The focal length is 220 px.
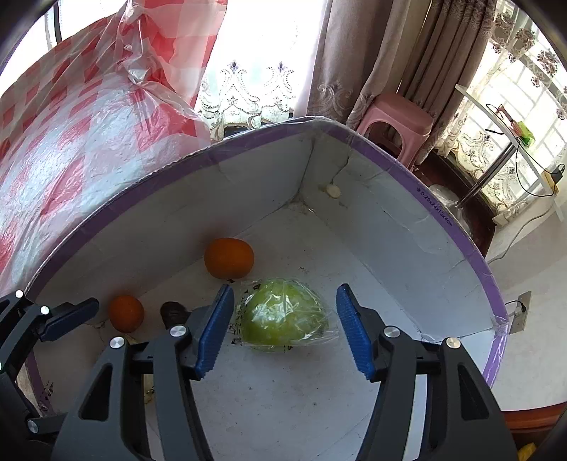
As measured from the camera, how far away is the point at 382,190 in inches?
6.57

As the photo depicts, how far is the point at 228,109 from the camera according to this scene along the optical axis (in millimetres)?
874

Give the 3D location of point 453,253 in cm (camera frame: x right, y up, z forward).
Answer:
(13.4, -1.4, 13.5)

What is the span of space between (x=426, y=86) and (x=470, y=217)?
0.880 metres

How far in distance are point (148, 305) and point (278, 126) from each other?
201 millimetres

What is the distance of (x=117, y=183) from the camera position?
112mm

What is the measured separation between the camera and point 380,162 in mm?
153

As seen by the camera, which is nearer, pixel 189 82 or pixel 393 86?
pixel 189 82

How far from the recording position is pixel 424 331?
0.187 meters

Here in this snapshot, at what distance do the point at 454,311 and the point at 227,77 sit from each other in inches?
41.11

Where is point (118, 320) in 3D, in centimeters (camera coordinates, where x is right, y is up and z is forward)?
(-14.5, -7.5, 13.8)

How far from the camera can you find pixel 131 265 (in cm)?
14.7

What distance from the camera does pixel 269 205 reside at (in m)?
0.229

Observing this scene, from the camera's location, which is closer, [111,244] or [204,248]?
[111,244]

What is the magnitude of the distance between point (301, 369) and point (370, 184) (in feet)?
0.572

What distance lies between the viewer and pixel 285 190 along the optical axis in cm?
22.6

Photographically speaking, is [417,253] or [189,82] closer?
[417,253]

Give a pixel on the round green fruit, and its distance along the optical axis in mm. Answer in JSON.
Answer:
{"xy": [283, 319], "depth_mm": 94}
